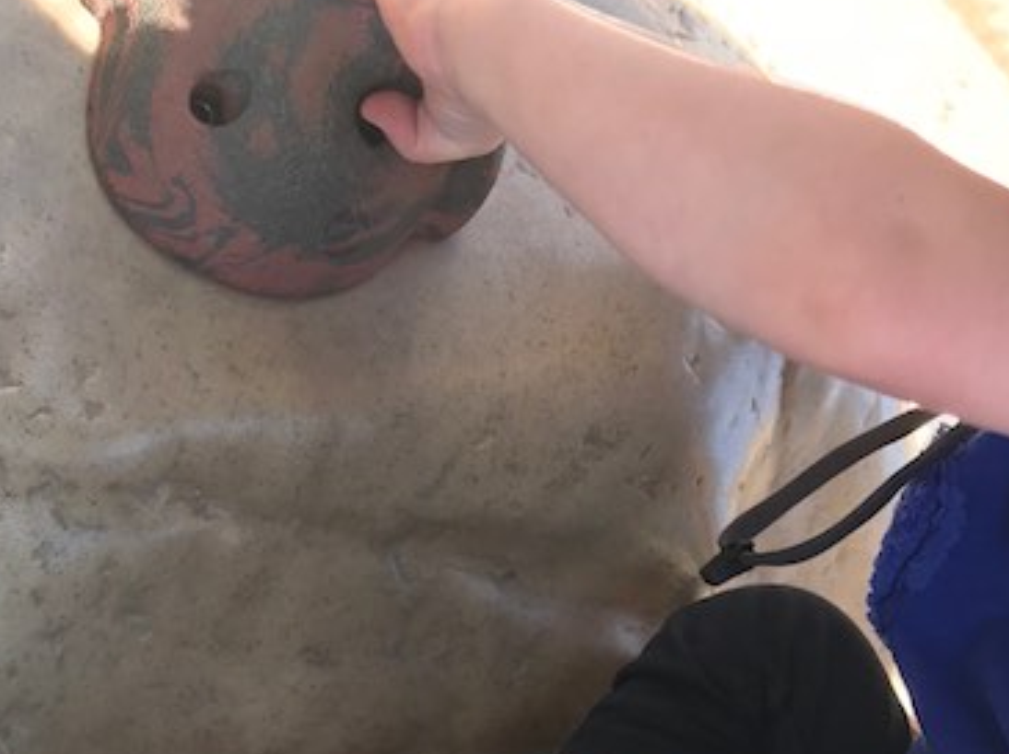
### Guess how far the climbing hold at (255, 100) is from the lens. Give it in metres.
0.892 metres.

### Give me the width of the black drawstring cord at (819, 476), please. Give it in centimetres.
2.7 centimetres.

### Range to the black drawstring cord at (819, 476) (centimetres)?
100.8 centimetres.

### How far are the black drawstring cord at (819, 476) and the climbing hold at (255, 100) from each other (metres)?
0.254 metres.

